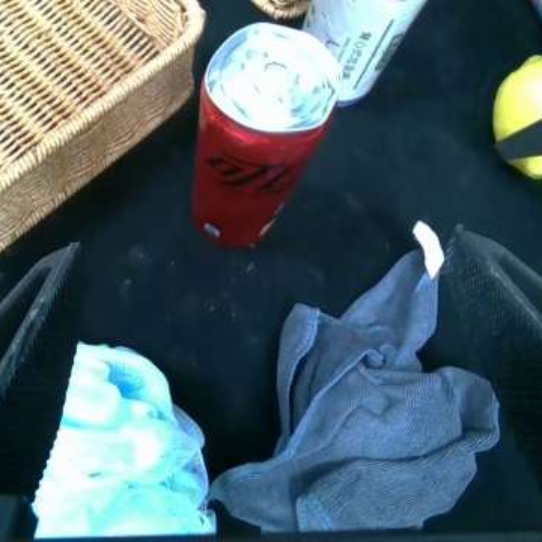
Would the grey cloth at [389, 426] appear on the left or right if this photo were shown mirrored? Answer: Left.
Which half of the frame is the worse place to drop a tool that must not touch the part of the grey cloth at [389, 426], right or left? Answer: Right.
